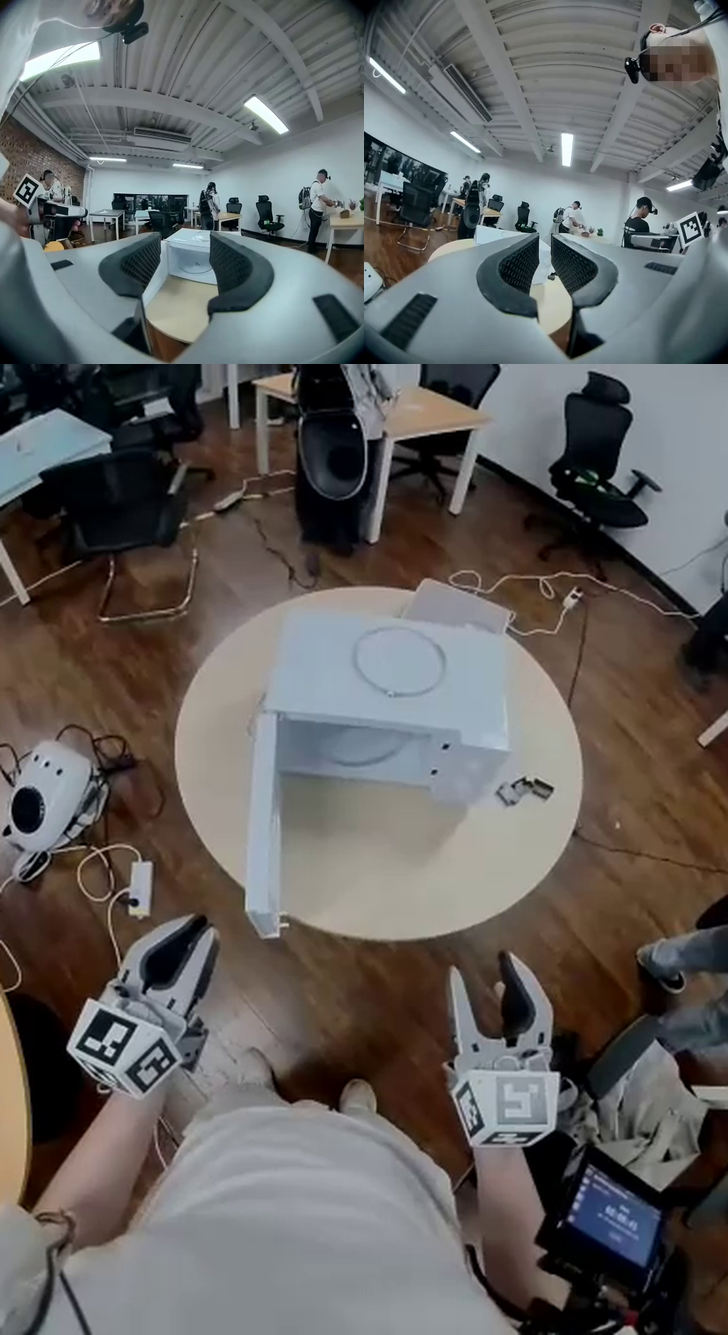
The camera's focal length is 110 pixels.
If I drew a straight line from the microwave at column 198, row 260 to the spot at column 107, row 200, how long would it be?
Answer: Around 460cm, point to point.
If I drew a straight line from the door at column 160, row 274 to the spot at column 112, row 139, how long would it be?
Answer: Around 299cm, point to point.
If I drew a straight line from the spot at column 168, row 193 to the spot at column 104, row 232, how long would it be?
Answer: Around 297cm, point to point.
